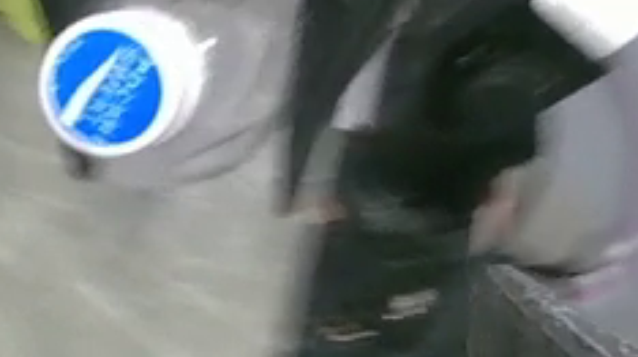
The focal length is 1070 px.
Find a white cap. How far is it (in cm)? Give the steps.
Location: (126, 72)
Edge pixels: (90, 18), (153, 142)
Apparent span = sqrt((153 - 90)**2 + (142 - 18)**2) = 139 px
Actual span ~ 2.8 cm
Distance from the camera = focal length * actual span / apparent span = 1070 * 2.8 / 139 = 21.6 cm
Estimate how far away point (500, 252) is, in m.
0.516
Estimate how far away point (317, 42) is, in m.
0.273
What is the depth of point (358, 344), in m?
0.465
